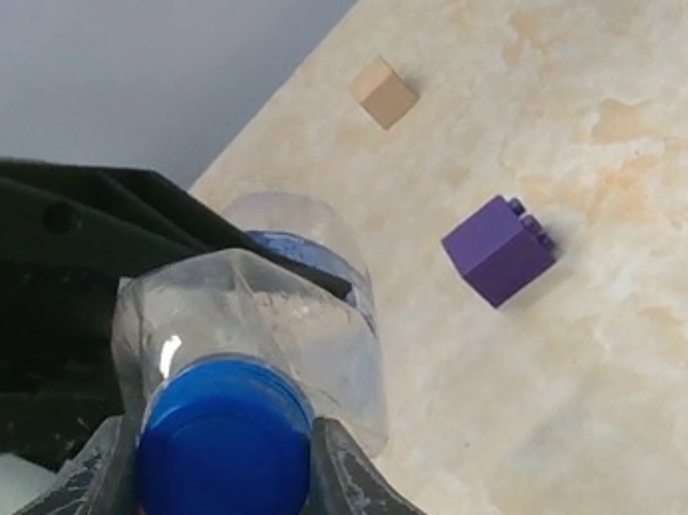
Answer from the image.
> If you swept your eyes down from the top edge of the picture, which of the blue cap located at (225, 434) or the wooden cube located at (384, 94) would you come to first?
The wooden cube.
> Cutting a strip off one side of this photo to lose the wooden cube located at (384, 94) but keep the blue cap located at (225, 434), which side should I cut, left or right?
Right.
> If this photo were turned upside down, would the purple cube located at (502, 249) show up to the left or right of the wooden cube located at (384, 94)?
Left.
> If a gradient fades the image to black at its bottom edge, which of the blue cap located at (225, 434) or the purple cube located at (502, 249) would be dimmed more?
The blue cap.
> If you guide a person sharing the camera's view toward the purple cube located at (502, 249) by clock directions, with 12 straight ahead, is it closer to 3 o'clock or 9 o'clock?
3 o'clock.
